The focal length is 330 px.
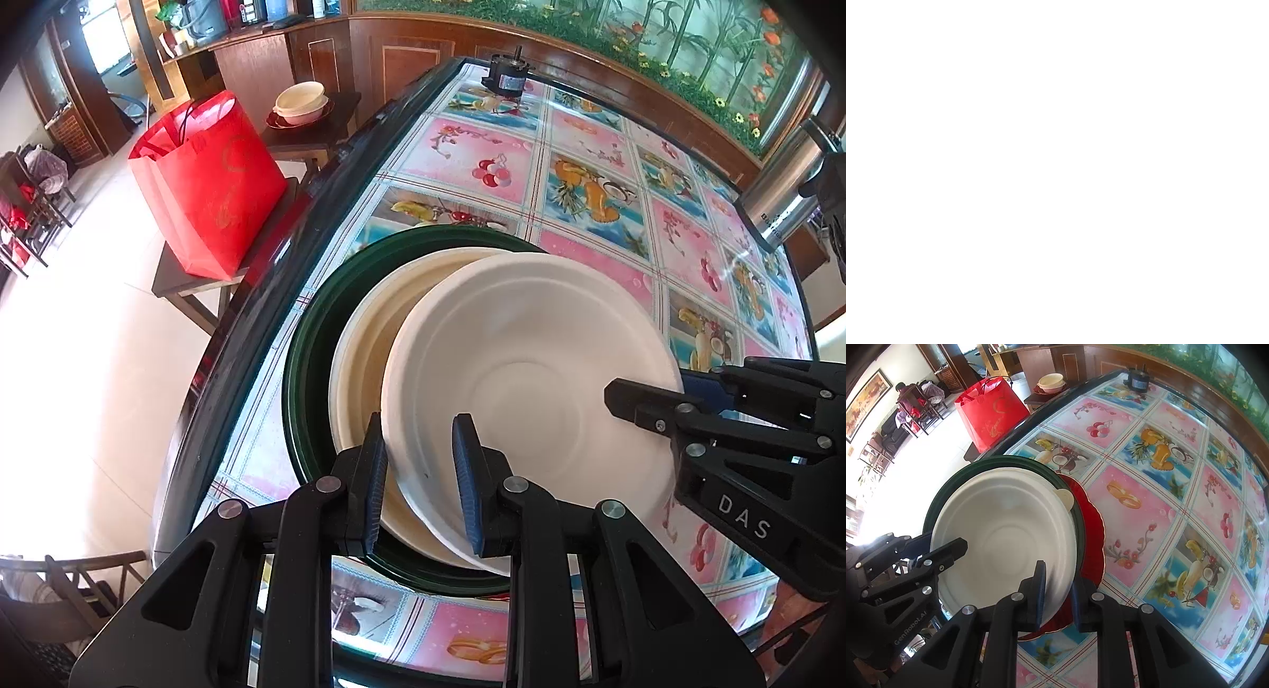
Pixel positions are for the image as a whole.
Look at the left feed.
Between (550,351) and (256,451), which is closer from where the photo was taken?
(550,351)

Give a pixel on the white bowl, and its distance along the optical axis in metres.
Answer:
[528, 381], 0.150 metres

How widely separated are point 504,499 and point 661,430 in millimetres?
78

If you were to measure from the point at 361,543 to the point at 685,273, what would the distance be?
373 mm

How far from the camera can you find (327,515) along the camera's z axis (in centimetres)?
6.9

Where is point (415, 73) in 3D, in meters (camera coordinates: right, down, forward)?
(-0.013, -1.034, 0.916)

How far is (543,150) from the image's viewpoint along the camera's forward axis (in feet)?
1.009

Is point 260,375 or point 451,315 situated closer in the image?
point 451,315

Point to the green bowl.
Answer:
(306, 349)

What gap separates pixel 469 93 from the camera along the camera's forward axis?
35.6 centimetres

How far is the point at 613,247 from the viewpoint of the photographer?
0.257m

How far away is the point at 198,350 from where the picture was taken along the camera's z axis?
0.931 meters

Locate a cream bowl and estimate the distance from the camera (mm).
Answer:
(364, 339), 126 mm

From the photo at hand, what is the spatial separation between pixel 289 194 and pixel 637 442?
70.2 centimetres

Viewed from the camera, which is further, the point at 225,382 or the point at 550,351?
the point at 225,382

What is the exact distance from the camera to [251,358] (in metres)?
0.203

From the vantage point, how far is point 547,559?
52 millimetres

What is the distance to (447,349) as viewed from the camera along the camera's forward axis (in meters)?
0.131

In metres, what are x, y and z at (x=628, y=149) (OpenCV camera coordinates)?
(0.306, -0.289, 0.339)

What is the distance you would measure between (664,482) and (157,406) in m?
1.267
